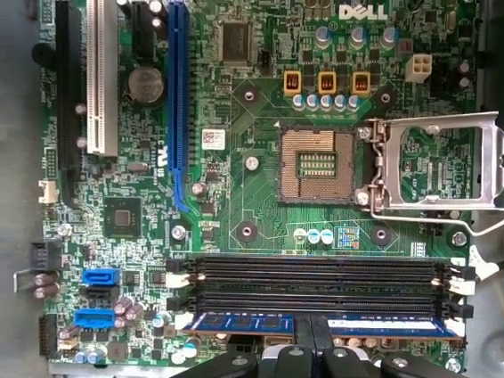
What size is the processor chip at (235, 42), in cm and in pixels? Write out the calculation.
Physical span ~ 2.2 cm
Edge pixels: (234, 63), (236, 22)
Span in the image = sqrt((236 - 234)**2 + (63 - 22)**2) = 41 px
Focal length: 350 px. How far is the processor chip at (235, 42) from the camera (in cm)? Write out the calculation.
Depth = focal length * physical span / span in the image = 350 * 2.2 / 41 = 18.8 cm
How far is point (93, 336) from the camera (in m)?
0.202
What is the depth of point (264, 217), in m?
0.197
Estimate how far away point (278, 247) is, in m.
0.197
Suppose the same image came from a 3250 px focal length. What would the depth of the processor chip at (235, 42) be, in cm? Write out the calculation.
Depth = focal length * physical span / span in the image = 3250 * 2.2 / 41 = 174.4 cm
